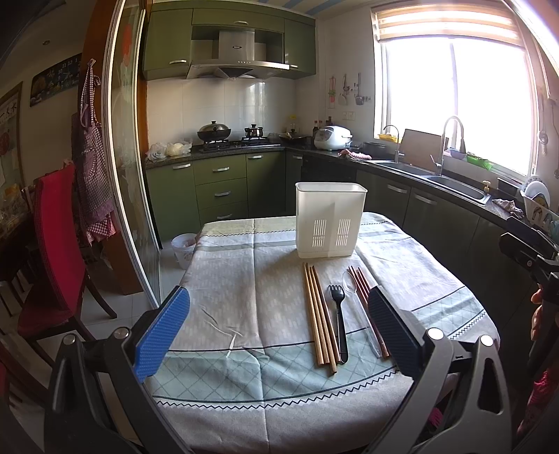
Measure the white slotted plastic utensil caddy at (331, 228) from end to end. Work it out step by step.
Actual size ≈ 16.5 cm
Endpoints: (331, 182), (331, 257)
Apparent size = 257 − 182 = 75 px
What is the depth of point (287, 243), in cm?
52.7
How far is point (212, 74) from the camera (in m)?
1.687
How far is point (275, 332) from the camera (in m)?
0.298
